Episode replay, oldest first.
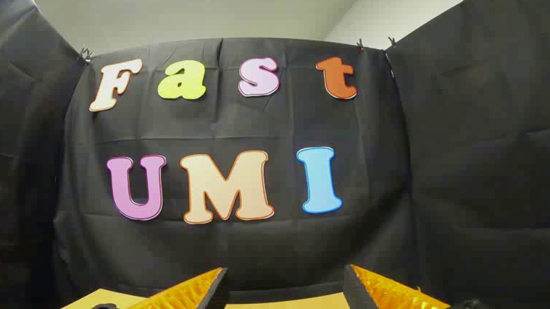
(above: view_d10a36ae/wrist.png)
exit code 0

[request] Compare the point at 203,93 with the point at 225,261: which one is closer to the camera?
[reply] point at 225,261
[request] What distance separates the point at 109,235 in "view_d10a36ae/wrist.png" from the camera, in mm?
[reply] 783
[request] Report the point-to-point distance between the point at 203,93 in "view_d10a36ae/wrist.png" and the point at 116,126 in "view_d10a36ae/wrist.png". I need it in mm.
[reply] 463
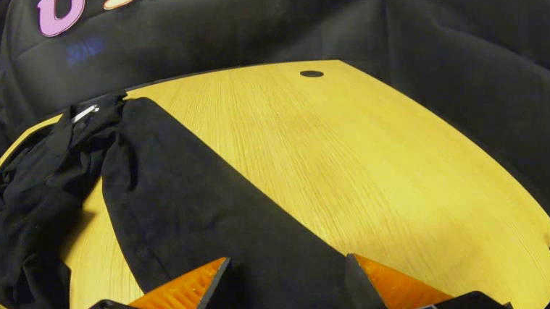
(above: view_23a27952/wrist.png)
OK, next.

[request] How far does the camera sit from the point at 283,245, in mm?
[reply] 150
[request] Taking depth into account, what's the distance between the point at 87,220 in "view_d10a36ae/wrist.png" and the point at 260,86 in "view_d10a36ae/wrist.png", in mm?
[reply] 1099
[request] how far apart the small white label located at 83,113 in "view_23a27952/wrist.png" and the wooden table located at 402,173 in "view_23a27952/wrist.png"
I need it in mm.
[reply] 638
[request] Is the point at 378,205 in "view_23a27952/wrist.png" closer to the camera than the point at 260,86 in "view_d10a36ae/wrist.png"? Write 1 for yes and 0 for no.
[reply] 1
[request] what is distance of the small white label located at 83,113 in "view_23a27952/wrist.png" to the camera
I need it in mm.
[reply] 428
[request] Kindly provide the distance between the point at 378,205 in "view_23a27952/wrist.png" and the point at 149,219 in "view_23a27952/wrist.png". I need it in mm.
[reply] 191
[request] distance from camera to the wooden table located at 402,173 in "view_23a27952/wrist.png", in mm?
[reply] 210
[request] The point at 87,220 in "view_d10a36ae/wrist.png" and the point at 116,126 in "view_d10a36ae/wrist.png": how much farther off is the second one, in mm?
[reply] 170
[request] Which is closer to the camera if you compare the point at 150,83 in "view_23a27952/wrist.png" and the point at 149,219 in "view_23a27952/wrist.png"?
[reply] point at 149,219 in "view_23a27952/wrist.png"
